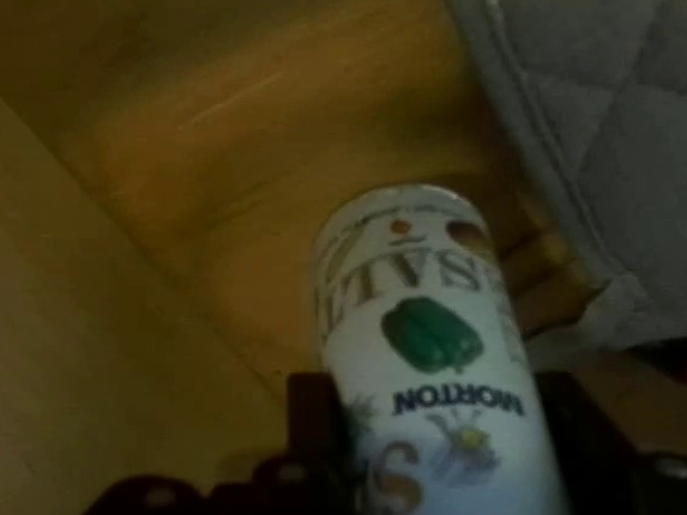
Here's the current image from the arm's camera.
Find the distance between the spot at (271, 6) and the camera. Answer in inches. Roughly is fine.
Its depth is about 8 inches.
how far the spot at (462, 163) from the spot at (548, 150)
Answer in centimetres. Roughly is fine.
Straight line: 4 centimetres.
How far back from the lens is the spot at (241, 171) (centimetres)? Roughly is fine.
It's 24 centimetres away.
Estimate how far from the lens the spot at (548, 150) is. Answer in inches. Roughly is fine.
The depth is 8 inches.
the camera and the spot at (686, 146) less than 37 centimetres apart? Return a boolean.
true
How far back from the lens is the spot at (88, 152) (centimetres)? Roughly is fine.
23 centimetres.
